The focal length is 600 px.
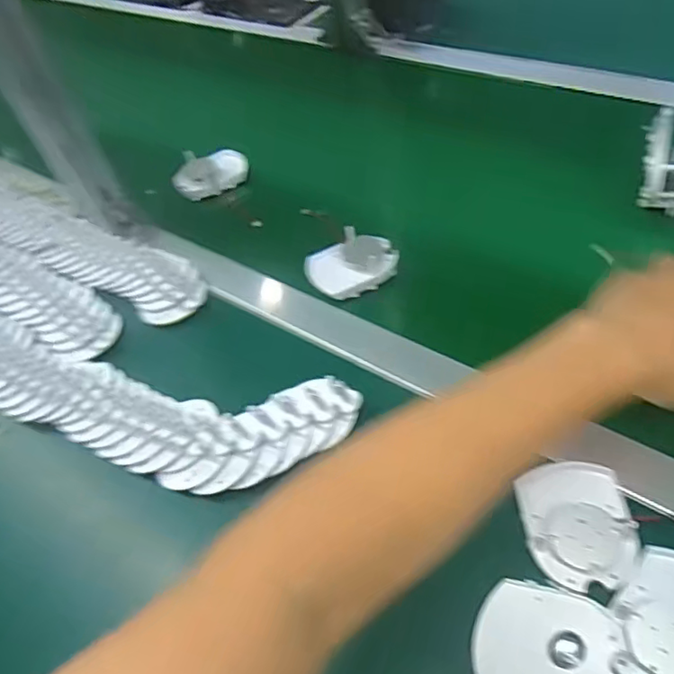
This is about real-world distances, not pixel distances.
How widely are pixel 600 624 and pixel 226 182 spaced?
21.59 inches

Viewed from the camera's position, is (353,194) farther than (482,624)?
Yes

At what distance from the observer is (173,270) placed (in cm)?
56.8

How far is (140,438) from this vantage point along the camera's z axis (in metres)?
0.461

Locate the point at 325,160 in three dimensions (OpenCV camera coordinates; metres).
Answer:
(-0.017, -0.258, 0.894)

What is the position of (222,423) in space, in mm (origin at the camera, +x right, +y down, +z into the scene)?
(-86, 65, 449)

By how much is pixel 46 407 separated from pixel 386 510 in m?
0.352

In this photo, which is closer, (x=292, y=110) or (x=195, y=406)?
(x=195, y=406)

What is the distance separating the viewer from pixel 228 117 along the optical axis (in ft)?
2.520

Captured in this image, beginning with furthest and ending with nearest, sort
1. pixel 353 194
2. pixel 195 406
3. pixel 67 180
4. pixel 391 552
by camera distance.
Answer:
1. pixel 353 194
2. pixel 67 180
3. pixel 195 406
4. pixel 391 552

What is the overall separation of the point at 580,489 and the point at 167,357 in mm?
369

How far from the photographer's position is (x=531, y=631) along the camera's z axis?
12.58 inches

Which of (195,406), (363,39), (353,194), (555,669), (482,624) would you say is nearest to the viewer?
(555,669)

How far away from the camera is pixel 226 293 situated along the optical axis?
1.879ft

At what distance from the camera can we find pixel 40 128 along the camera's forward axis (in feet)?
1.840

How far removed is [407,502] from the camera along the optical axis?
0.896 ft

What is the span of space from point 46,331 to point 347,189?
51.5 cm

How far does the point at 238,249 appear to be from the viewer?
83.9 cm

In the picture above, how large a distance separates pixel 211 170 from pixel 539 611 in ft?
1.762

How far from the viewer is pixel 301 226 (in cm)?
90.0

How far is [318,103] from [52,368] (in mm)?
537

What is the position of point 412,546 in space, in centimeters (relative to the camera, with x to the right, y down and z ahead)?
(3.5, 9.6, 27.0)

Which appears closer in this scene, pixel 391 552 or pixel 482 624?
pixel 391 552
